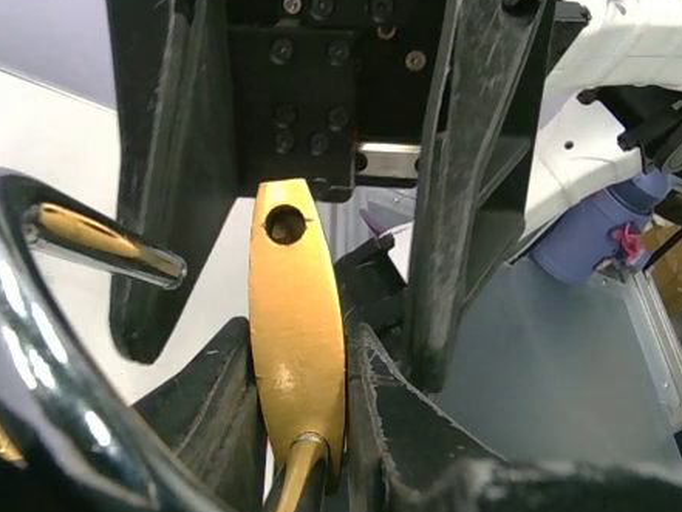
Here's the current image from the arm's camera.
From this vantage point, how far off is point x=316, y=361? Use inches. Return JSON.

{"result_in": 4.6}

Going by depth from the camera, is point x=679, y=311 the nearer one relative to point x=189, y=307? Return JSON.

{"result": false}

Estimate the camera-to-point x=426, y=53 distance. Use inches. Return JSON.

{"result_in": 6.9}

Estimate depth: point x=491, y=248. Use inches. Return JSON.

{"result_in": 6.8}

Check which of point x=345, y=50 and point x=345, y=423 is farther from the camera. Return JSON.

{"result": "point x=345, y=50"}

